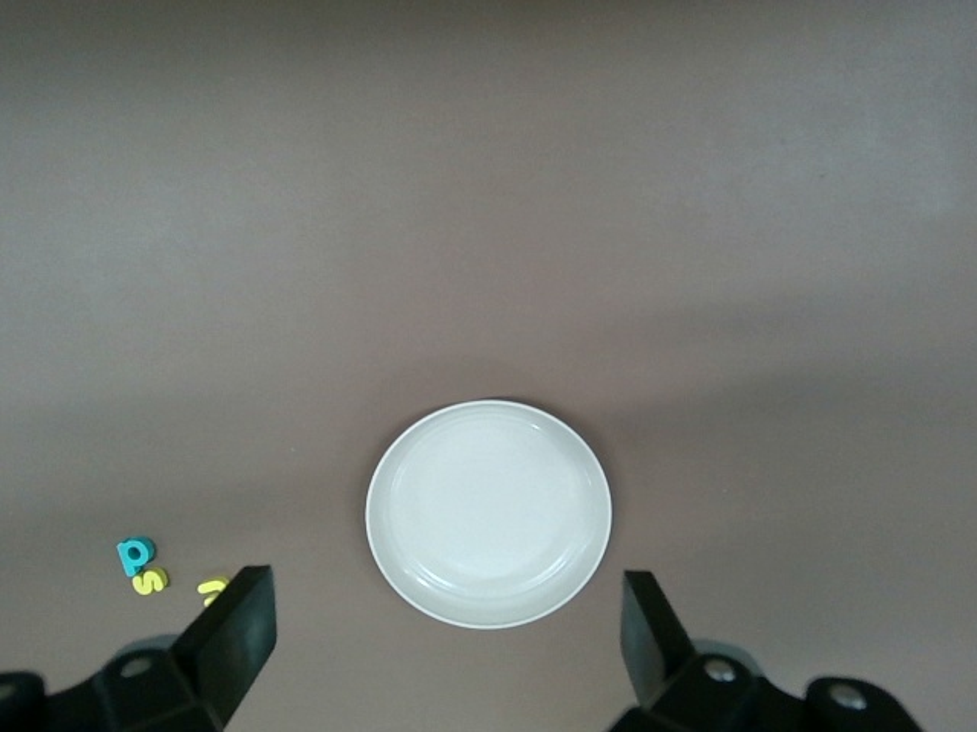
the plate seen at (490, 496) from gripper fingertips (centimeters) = 33.6
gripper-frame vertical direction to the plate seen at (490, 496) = down
